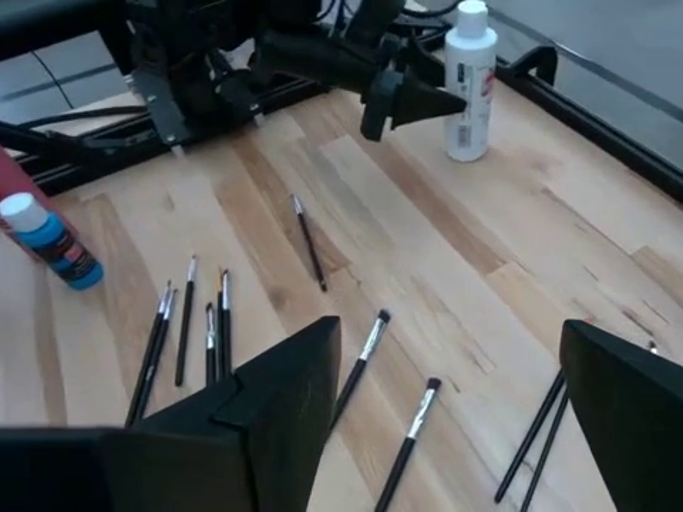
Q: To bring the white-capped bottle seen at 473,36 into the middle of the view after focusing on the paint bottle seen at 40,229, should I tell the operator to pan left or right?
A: right
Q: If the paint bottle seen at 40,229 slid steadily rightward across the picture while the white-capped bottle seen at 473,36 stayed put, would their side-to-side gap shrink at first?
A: yes
